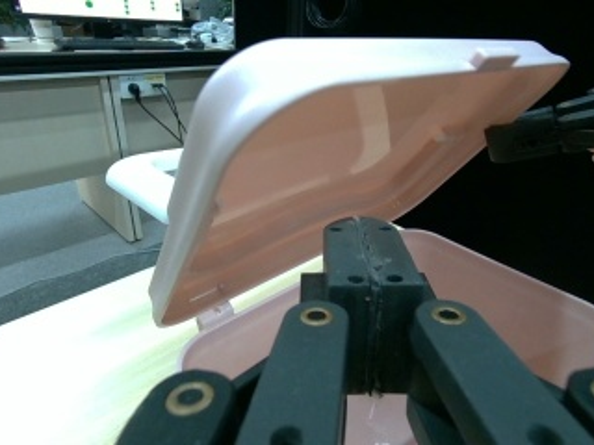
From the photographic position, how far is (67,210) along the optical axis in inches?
78.10

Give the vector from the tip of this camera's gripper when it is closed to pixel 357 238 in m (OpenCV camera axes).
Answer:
(-0.002, -0.004, -0.013)

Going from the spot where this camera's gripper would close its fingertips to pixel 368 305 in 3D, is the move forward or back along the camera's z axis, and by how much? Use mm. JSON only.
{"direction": "back", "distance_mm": 35}

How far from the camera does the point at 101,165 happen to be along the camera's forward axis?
1.561 m

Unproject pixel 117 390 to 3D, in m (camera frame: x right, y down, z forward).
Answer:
(-0.144, 0.136, 0.334)

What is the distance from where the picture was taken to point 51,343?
1.239 feet

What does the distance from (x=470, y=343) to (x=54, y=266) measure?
178.6 centimetres

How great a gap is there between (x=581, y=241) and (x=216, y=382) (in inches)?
37.43

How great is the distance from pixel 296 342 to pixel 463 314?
30mm

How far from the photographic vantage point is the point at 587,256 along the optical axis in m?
0.794

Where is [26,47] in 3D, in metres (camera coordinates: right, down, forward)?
(-0.875, -0.571, 1.365)

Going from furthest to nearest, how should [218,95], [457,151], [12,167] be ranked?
[12,167] > [457,151] > [218,95]

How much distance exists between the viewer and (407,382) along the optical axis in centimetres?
7.9

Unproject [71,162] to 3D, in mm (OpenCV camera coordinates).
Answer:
(-806, -217, 1498)

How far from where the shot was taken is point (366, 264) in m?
0.086

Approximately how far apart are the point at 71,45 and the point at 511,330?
1638mm

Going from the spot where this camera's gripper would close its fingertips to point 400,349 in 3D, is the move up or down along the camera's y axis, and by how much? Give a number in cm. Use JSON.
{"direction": "down", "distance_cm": 1.8}

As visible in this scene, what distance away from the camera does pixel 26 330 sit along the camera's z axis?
1.284 feet

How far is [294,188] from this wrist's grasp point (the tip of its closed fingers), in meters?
0.082

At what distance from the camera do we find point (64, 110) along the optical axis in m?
1.425

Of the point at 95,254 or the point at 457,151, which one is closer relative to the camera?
the point at 457,151

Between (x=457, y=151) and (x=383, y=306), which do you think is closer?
(x=383, y=306)

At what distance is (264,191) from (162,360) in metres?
0.250

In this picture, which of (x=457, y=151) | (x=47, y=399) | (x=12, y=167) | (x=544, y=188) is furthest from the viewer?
(x=12, y=167)

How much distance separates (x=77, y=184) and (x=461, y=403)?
2375 mm

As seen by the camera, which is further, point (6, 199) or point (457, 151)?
point (6, 199)

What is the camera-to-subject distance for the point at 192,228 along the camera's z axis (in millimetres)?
127
